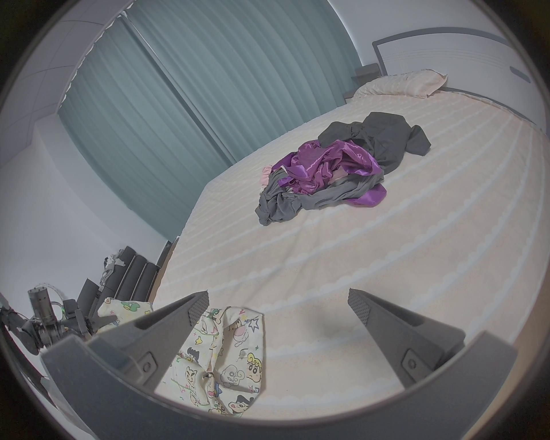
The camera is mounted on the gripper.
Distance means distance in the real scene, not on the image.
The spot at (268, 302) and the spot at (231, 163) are 1.523 m apart.
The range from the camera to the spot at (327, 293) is 0.211 m.
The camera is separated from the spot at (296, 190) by 0.391 m.
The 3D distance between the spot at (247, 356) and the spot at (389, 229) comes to 0.320 m.
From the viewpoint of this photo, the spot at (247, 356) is 0.186 m away.
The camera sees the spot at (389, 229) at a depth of 0.220 m.
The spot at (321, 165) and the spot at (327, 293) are 0.247 m apart.
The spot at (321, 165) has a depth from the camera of 0.297 m.
